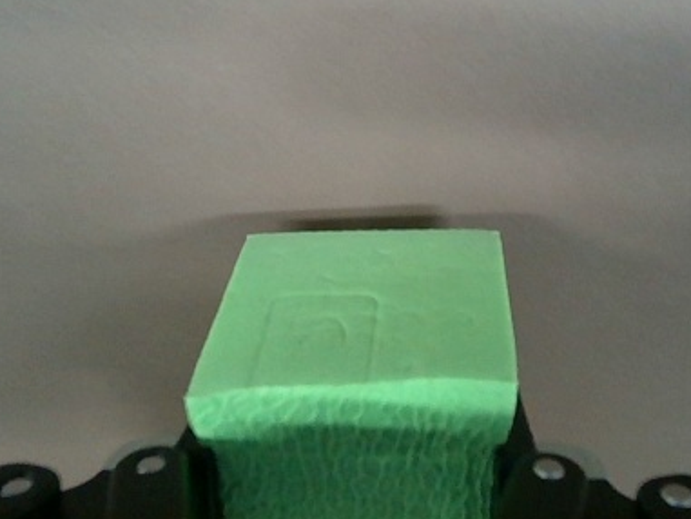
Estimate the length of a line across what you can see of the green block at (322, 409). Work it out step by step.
Physical size ≈ 5.3 cm
Edges: (187, 409), (514, 409)
Apparent size = 514 - 187 = 327 px
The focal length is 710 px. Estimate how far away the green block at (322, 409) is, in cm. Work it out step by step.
Depth = focal length * physical size / apparent size = 710 * 5.3 / 327 = 11.5 cm
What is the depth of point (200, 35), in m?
0.169
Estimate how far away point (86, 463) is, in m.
0.200
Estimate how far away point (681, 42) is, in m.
0.186
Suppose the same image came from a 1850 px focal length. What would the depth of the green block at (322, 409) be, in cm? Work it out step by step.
Depth = focal length * physical size / apparent size = 1850 * 5.3 / 327 = 30.0 cm
